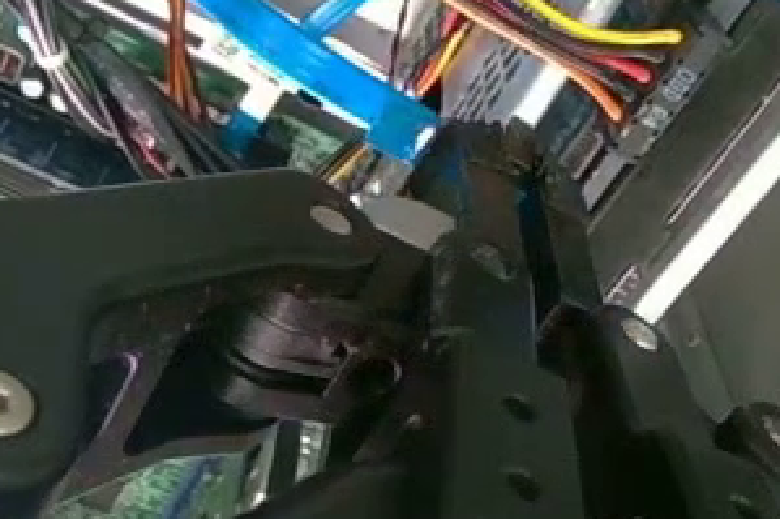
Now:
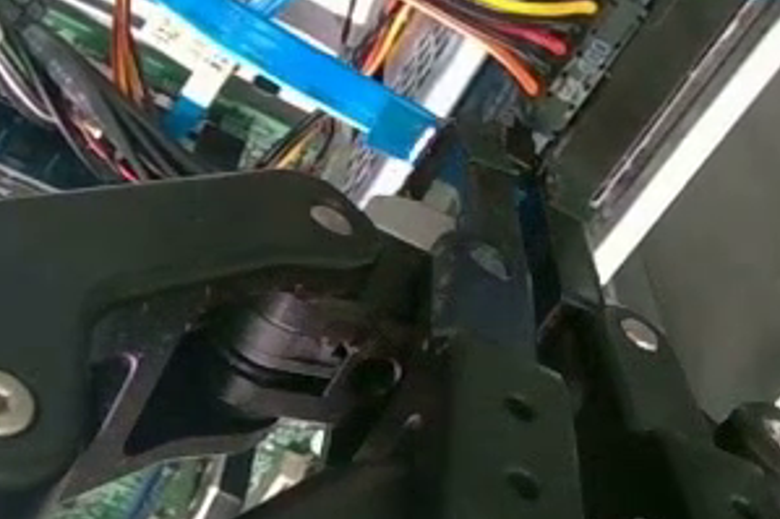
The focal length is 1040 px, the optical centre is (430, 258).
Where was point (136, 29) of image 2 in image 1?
[194, 47]
